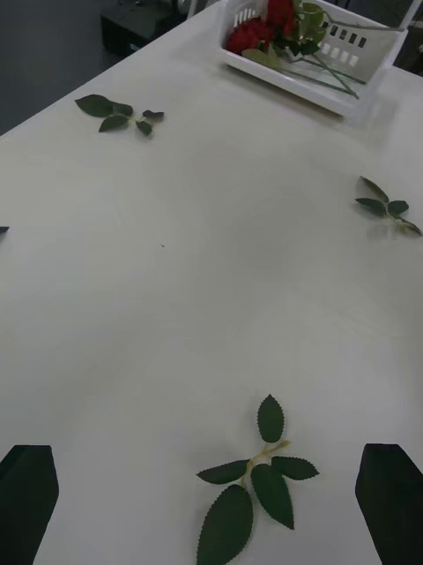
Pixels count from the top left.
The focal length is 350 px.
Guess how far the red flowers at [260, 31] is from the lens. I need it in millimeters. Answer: Approximately 764 mm.
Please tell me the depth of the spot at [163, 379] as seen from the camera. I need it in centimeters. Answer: Its depth is about 37.6 cm.
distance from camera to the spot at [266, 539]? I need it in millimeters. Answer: Approximately 311 mm.
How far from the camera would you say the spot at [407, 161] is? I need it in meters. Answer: Roughly 0.696 m from the viewpoint.
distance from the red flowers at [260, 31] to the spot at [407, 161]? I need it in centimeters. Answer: It comes to 43.4 cm.
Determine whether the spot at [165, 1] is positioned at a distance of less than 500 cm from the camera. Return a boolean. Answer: True
